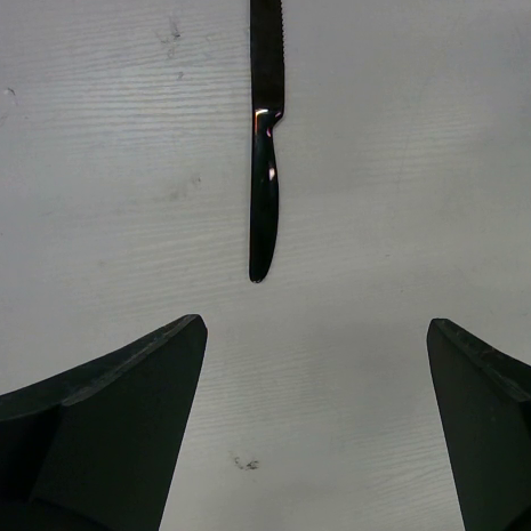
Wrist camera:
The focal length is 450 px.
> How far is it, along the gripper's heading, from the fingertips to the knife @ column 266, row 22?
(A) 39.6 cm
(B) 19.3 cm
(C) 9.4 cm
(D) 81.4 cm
(B) 19.3 cm
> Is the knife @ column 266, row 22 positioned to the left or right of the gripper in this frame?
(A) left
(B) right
(A) left
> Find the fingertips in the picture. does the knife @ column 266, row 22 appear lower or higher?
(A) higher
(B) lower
(A) higher
